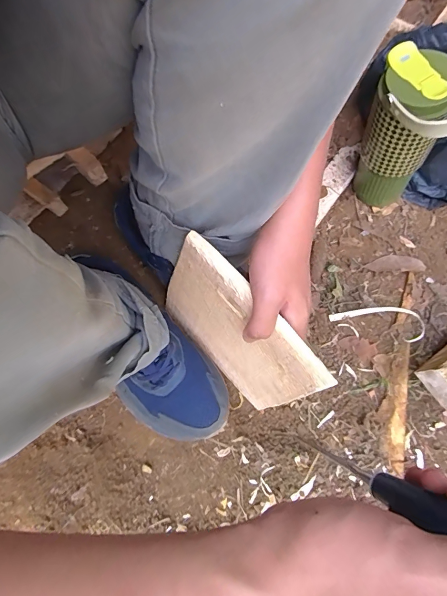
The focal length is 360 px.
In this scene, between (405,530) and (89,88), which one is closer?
(405,530)

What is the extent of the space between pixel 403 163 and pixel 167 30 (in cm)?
40.2

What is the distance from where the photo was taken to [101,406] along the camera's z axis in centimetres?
48.7

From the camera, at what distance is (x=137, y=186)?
0.365 meters

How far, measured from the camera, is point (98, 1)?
0.162m

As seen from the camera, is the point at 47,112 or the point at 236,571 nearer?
the point at 236,571

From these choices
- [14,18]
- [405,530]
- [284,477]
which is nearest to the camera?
[405,530]

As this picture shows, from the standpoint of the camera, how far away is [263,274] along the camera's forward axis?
298 millimetres

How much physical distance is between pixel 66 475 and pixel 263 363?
0.939ft

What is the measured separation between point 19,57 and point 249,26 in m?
0.195

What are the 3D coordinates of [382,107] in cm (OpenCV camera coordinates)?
(18.2, -21.6, 41.2)

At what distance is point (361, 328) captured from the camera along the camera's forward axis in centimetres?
51.3

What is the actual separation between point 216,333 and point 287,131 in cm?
25.7

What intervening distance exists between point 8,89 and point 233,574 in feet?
1.175

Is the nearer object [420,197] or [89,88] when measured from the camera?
[89,88]

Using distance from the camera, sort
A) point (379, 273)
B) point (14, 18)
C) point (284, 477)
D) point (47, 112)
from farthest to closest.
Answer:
point (379, 273), point (284, 477), point (47, 112), point (14, 18)

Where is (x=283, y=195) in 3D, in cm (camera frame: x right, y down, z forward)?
(4.4, -7.5, 26.3)

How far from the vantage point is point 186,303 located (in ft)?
1.430

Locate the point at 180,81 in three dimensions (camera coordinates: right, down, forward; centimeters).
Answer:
(-2.1, -10.4, 17.4)

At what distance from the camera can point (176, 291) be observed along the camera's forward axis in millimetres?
435

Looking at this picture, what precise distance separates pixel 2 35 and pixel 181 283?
0.250 meters

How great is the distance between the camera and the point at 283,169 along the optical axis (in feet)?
0.806

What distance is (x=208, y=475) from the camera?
17.83 inches
